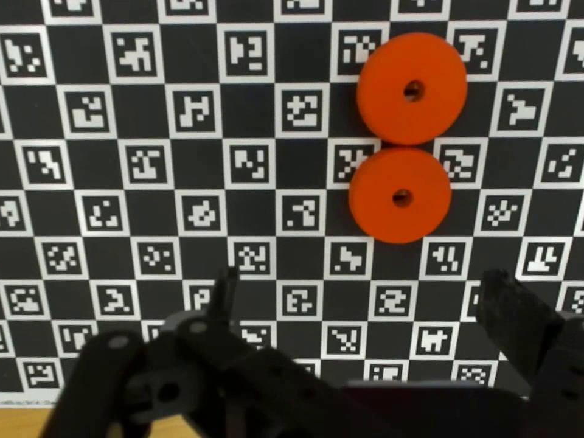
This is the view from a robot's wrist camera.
The 3D distance between pixel (541, 45) and pixel (379, 222) comes to 3.3 in.
Ranking pixel (336, 328) and pixel (117, 114) by depth, the farther comes out as pixel (336, 328).
A string stretched from pixel (549, 141) to pixel (117, 114) would measure 6.4 in.
The distance from the camera to pixel (549, 141) comes out to 6.7 in.
The camera is separated from pixel (541, 45) by 6.3 in.
